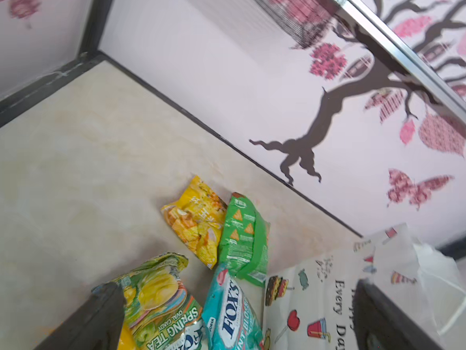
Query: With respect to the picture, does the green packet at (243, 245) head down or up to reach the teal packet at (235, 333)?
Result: Down.
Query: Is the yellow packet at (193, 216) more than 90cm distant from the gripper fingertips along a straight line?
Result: No.
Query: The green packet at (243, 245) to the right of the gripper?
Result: Yes.
